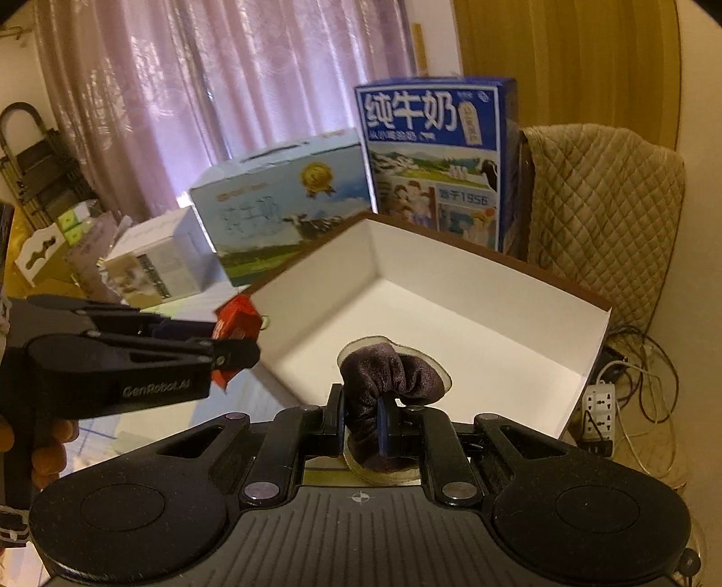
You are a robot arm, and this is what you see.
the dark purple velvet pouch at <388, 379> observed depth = 12.9 cm
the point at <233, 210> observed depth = 48.6 cm
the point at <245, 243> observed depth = 52.8 cm
